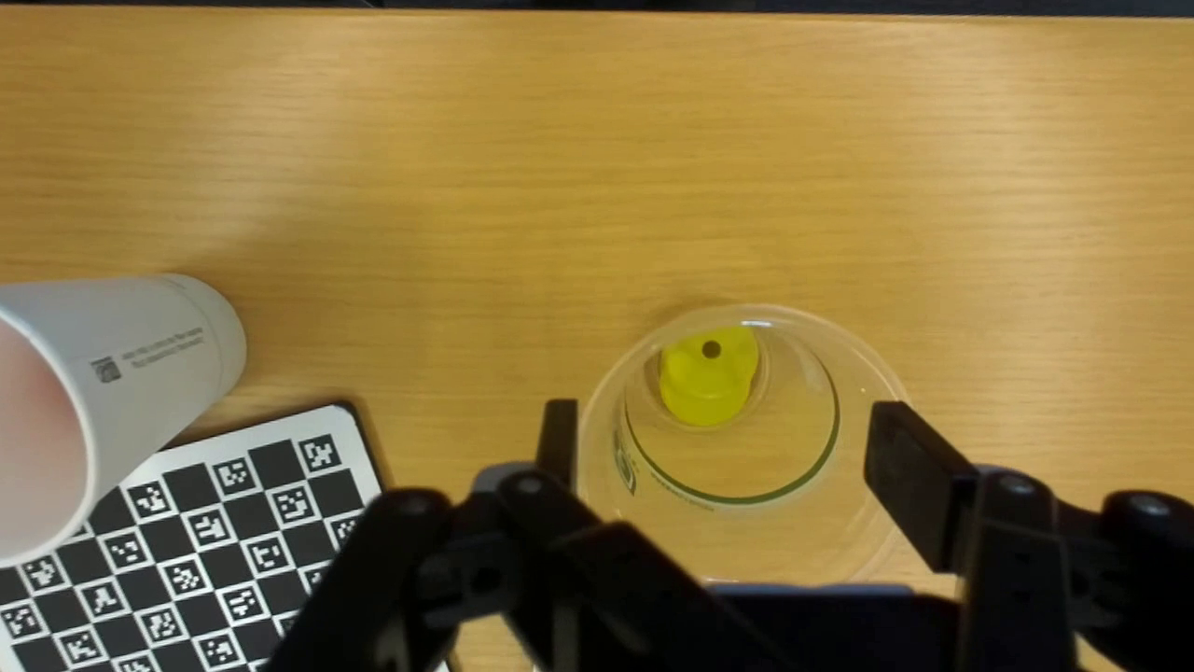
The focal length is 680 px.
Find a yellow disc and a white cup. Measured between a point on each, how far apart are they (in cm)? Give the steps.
Yellow disc: pixel (706, 362), depth ≈ 27.9 cm
White cup: pixel (122, 348), depth ≈ 21.6 cm
Offset across the image ≈ 19.4 cm
Depth offset = 27.9 − 21.6 = 6.3 cm
Distance = √(offset across the image² + depth offset²) = √(19.4² + 6.3²) = 20.4 cm
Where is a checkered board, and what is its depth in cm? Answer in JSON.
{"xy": [172, 589], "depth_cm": 31.2}
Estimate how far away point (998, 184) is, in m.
0.267
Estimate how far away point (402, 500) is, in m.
0.111
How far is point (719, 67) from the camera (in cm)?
26.0
